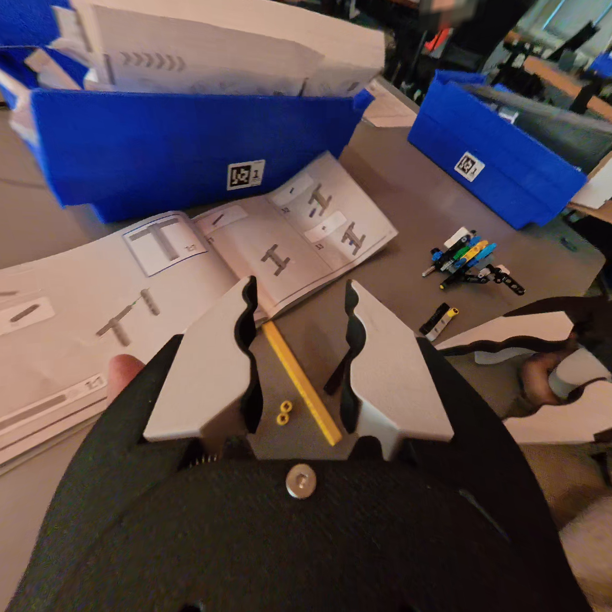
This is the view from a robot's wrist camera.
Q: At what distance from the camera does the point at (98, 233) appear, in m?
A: 0.213 m.
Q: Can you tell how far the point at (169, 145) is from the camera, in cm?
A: 19.1 cm.
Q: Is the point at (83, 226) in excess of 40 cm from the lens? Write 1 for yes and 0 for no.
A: 0
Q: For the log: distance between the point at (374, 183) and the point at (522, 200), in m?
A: 0.242 m.
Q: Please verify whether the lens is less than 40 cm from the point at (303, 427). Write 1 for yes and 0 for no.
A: 1
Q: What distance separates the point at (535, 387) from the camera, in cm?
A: 22.9 cm.
